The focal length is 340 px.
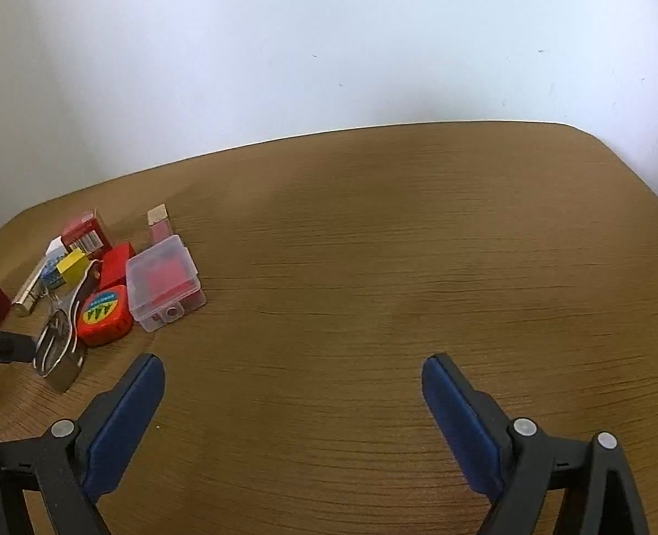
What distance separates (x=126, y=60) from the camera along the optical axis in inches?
15.14

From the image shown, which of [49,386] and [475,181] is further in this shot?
[475,181]

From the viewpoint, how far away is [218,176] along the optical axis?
1.341ft

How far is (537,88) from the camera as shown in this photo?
363mm

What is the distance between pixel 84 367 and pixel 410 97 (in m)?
0.480

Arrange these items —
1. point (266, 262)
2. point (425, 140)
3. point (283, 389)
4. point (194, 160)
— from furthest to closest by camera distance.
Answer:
point (194, 160) > point (425, 140) > point (266, 262) > point (283, 389)

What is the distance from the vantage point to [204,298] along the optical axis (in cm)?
23.2

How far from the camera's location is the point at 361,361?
7.00 inches

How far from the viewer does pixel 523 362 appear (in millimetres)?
155

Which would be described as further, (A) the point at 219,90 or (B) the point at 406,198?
(A) the point at 219,90

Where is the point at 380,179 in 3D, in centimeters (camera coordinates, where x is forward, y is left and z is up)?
(32.3, -5.2, 8.6)

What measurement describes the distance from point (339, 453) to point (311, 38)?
450 mm

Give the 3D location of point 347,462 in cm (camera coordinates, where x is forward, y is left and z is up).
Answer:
(13.6, -1.0, -8.9)

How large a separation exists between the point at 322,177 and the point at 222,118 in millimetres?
226

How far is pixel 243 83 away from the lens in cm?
41.8

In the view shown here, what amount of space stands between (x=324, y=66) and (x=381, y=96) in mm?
88

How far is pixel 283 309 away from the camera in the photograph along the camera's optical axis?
21.7 centimetres

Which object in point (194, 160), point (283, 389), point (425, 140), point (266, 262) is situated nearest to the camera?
point (283, 389)

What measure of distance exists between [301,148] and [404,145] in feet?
0.449

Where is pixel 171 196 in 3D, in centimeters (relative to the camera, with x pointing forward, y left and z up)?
(39.7, 20.3, 9.2)

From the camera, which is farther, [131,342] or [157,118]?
[157,118]

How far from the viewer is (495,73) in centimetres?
36.4

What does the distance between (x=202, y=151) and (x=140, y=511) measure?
0.501 meters
